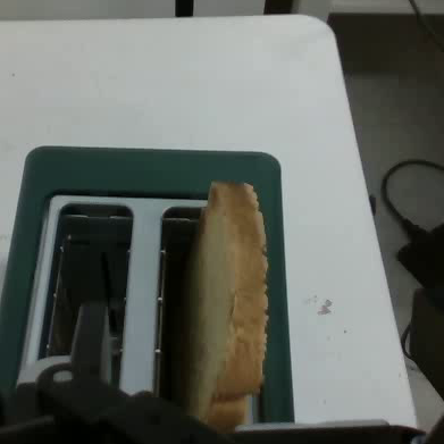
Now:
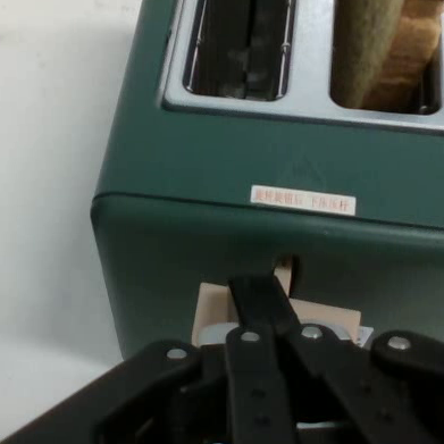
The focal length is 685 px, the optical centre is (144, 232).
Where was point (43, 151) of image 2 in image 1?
out of view
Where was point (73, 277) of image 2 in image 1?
out of view
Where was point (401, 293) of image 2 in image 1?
out of view
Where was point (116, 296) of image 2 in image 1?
out of view
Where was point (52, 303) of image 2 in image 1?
out of view
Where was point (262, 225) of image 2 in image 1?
out of view
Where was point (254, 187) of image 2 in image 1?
out of view
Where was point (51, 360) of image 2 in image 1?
out of view
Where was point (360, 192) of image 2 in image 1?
out of view
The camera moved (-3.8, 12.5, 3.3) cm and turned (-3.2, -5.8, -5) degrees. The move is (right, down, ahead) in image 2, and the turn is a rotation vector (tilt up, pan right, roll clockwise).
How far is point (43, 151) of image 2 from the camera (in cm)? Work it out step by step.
Same point in image 1: out of view, so can't triangulate
Estimated depth ~ 42.6 cm
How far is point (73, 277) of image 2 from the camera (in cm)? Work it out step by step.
Same point in image 1: out of view, so can't triangulate
Estimated depth ~ 38.1 cm
